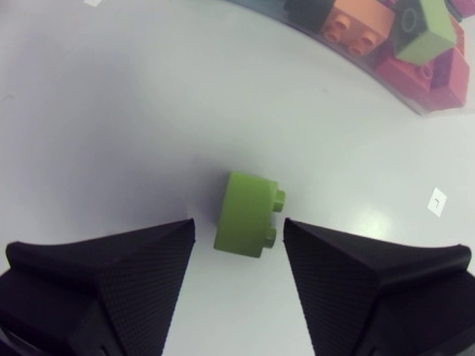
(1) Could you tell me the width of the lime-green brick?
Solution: 0.8 inches
